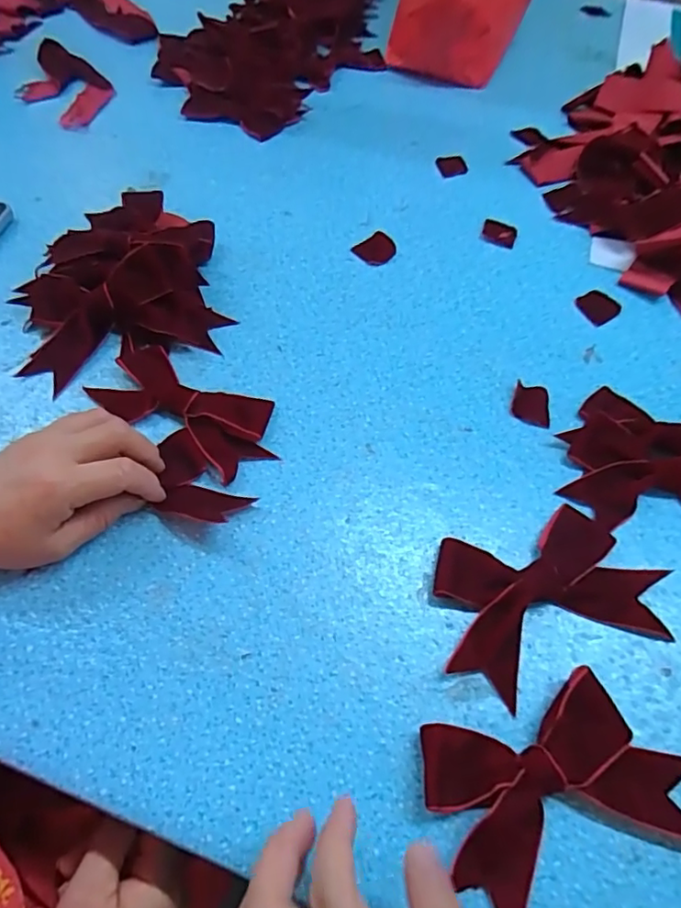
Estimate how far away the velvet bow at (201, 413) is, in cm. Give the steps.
Edges: (116, 358), (276, 459)
Real size: about 13.9 cm
Apparent size = sqrt((276 - 116)^2 + (459 - 358)^2) = 189 px
Focal length: about 560 px
Depth = focal length * real size / apparent size = 560 * 13.9 / 189 = 41.2 cm
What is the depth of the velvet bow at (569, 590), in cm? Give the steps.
Edges: (468, 629), (669, 573)
Real size: about 12.7 cm
Apparent size = sqrt((669 - 468)^2 + (629 - 573)^2) = 209 px
Depth = focal length * real size / apparent size = 560 * 12.7 / 209 = 34.0 cm
